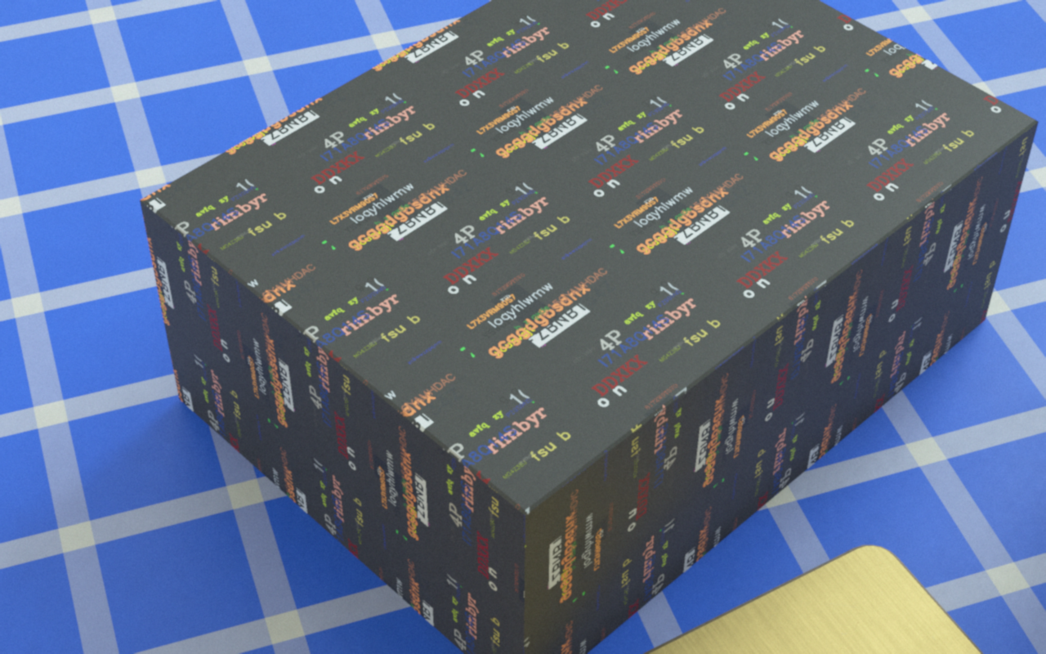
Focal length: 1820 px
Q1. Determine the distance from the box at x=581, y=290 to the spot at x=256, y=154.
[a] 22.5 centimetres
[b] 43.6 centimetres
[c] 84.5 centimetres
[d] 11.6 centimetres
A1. d

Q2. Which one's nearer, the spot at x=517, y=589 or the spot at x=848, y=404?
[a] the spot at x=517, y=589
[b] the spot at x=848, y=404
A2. a

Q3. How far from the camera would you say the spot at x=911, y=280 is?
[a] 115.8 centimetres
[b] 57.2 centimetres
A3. b

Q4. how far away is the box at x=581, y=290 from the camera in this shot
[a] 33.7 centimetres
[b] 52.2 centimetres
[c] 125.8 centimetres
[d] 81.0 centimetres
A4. b

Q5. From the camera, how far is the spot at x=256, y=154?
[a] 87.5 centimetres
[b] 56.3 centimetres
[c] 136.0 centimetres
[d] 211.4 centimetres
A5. b

